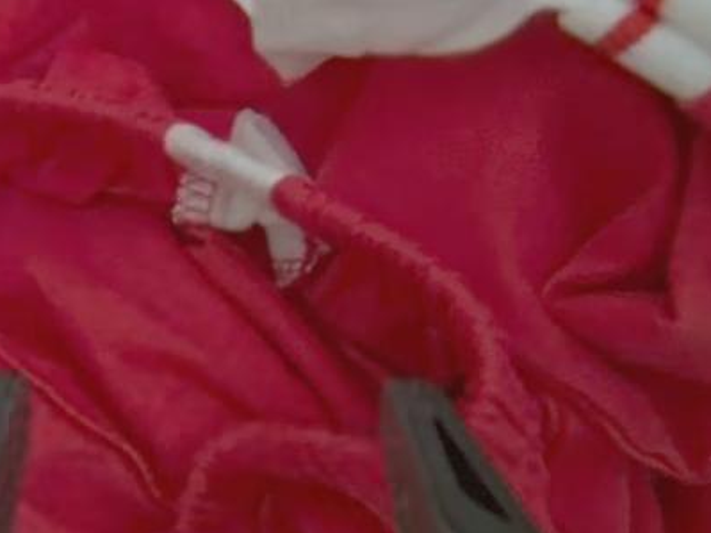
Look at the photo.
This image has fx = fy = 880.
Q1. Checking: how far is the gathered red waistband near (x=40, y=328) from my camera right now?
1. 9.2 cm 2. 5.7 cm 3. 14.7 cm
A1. 3.

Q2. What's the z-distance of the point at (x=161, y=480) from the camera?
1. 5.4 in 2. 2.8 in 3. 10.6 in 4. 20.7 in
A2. 1.

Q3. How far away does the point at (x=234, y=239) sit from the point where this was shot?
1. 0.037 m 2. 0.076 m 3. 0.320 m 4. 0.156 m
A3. 4.

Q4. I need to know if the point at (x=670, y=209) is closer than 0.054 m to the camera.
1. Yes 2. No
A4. 2.

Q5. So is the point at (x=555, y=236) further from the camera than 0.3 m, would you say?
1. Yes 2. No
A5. 2.

